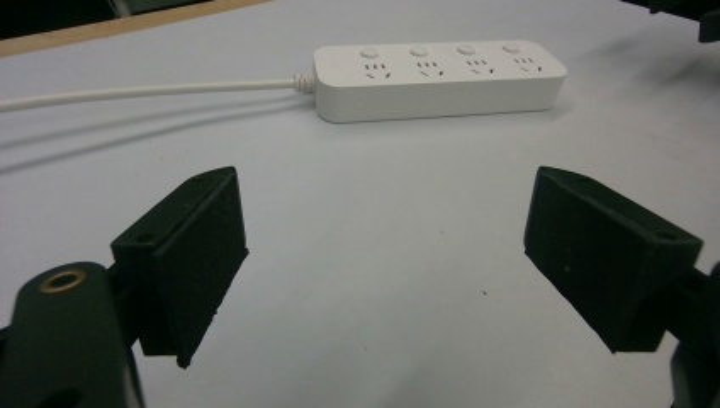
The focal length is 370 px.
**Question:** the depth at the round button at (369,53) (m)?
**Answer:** Depth: 0.30m.

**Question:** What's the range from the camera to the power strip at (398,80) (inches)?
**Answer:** Somewhere near 11in.

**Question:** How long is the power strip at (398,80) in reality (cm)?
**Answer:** 20cm or so.

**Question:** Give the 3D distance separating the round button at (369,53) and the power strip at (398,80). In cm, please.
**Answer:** It's about 5cm.

